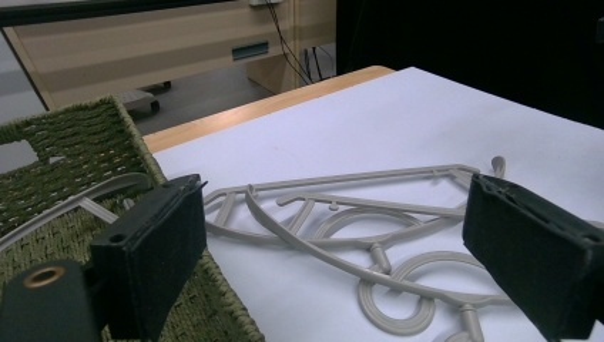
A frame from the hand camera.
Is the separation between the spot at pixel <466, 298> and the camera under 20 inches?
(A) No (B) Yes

B

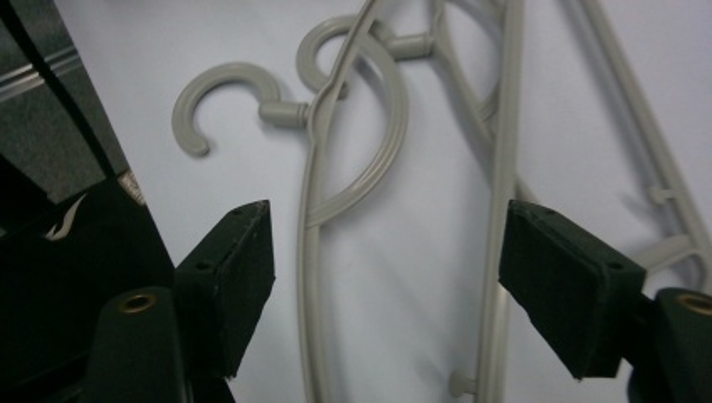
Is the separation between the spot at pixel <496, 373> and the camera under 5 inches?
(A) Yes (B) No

B

